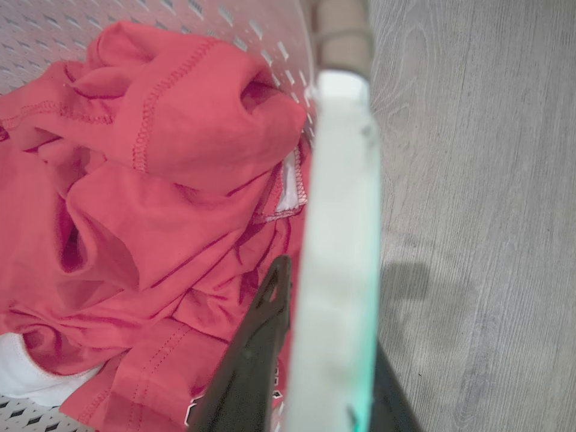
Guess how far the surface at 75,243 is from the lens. 142 millimeters
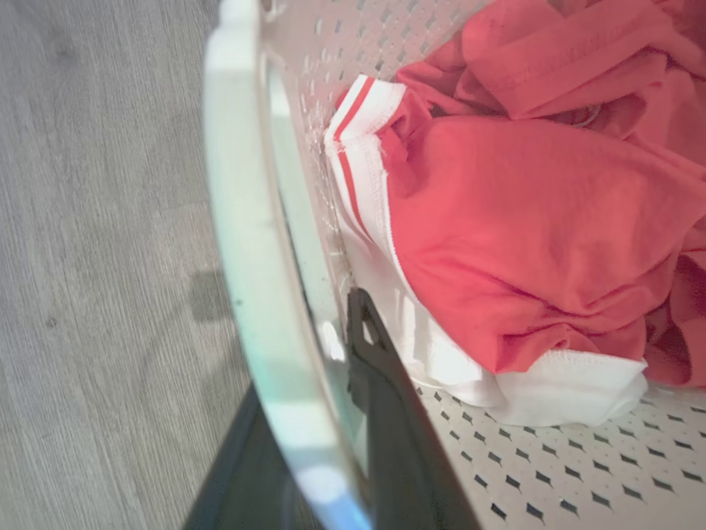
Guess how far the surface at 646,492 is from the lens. 137 millimeters
